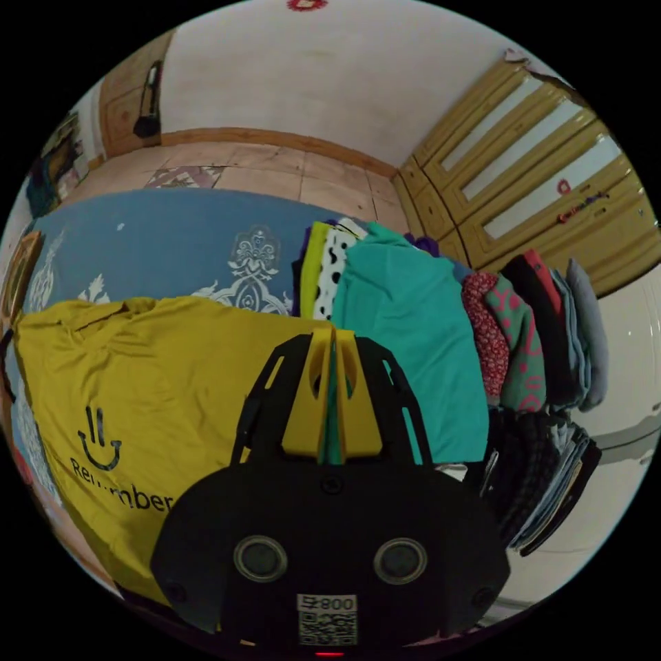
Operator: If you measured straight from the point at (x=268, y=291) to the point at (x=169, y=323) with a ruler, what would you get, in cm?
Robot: Approx. 21.3 cm.
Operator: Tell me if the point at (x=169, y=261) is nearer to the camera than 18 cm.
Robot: No.
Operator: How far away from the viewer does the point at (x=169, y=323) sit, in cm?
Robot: Approx. 29.0 cm.
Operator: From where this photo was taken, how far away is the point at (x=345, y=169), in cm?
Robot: Approx. 153.9 cm.
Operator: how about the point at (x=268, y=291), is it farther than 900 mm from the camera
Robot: No.
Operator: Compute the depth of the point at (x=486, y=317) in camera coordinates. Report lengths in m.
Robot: Approx. 0.450 m.
